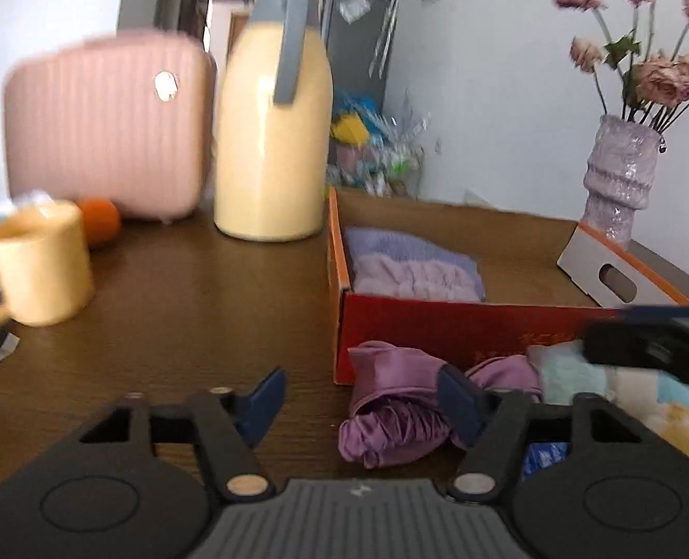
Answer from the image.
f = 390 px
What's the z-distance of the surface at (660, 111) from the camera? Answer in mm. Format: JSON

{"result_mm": 444}

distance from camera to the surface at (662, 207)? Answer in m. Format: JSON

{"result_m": 0.633}

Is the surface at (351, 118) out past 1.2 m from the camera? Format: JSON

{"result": true}

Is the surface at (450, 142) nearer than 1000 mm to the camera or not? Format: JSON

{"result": false}

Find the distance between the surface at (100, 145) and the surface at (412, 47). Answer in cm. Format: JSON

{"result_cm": 238.4}

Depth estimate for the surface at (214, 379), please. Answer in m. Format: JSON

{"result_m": 0.240}

